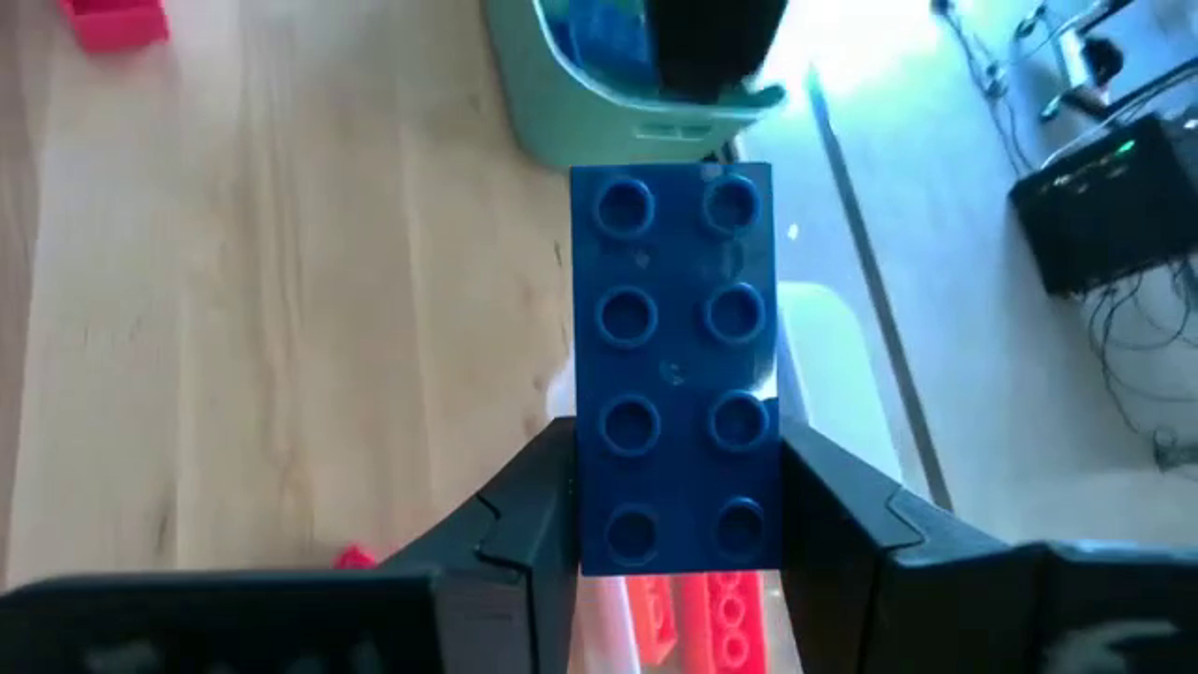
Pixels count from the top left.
> in this photo, which way does the small red block located at x=109, y=29 have to slide to end up at the blue two-by-four studded block located at x=676, y=289: right or left?
A: left B: right
B
> depth check: moving the small red block located at x=109, y=29 to the blue two-by-four studded block located at x=676, y=289, does it go closer to the camera or farther from it?
A: closer B: farther
A
> Quick check: is the blue two-by-four studded block located at x=676, y=289 more than 1 cm wide?
A: Yes B: No
A
> With the blue two-by-four studded block located at x=676, y=289 as the reference, is the small red block located at x=109, y=29 down or up on screen?
A: down B: up
B
